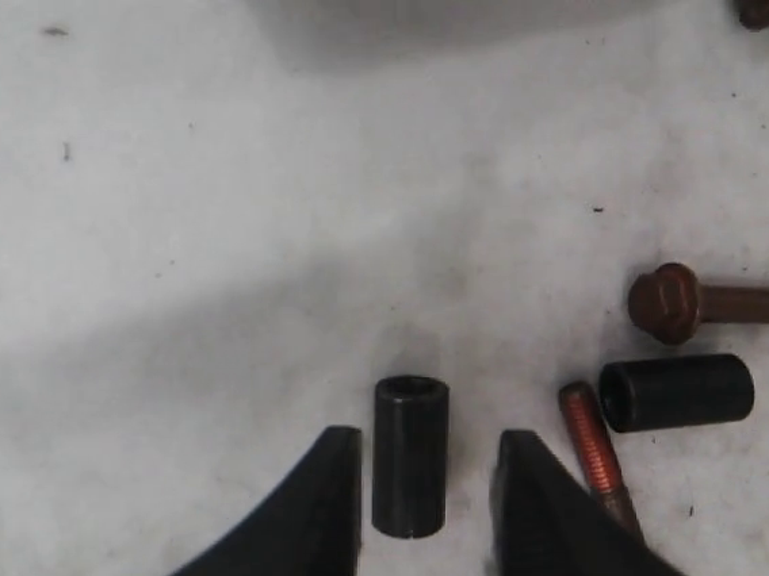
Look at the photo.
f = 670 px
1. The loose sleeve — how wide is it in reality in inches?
Around 0.7 inches.
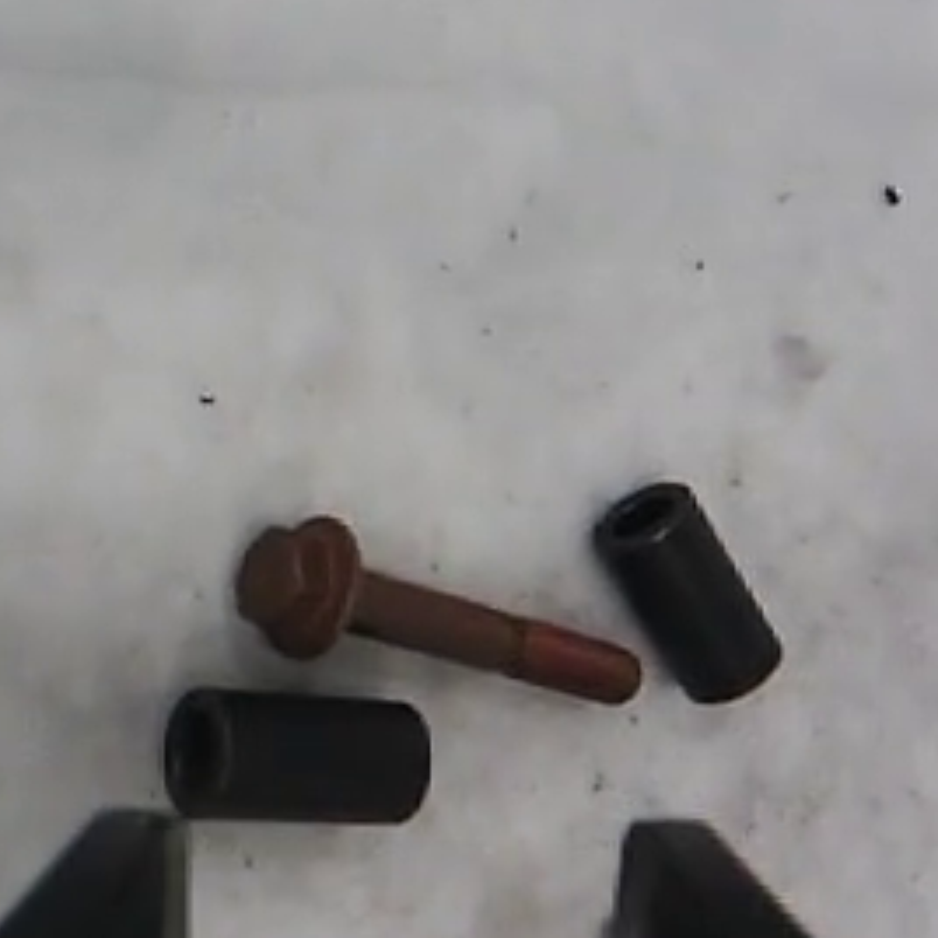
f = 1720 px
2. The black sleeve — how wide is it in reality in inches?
Around 0.7 inches.
